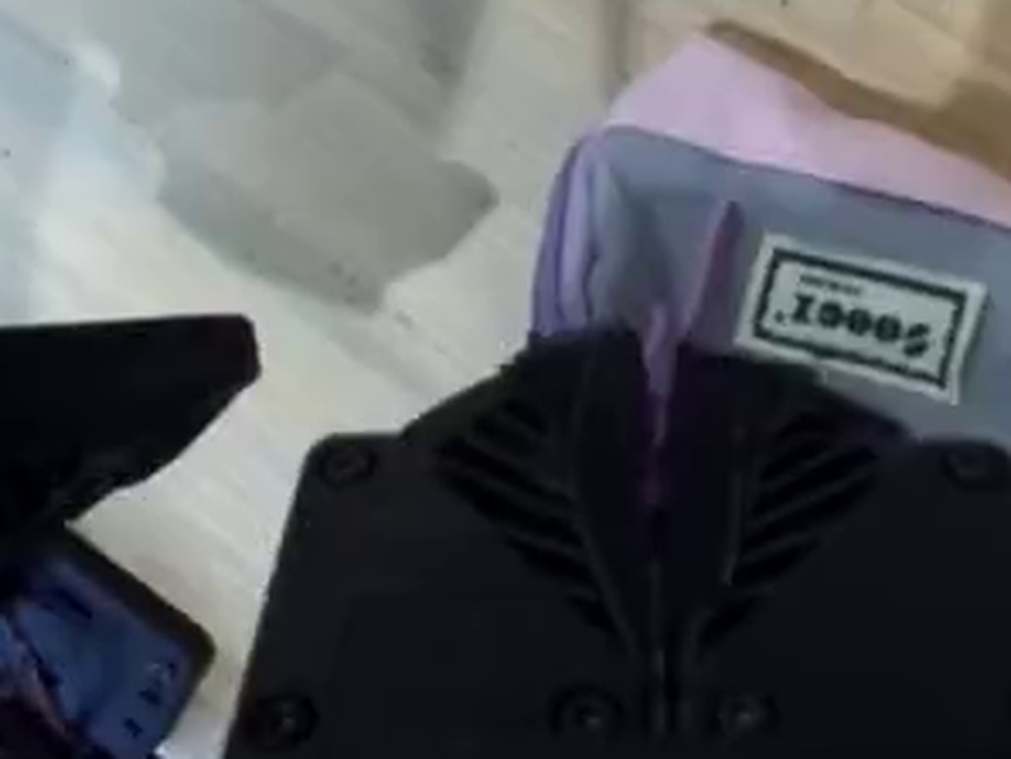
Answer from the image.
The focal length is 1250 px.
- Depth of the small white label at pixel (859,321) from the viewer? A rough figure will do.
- It's about 20 centimetres away.
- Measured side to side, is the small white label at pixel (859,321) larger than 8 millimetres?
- yes
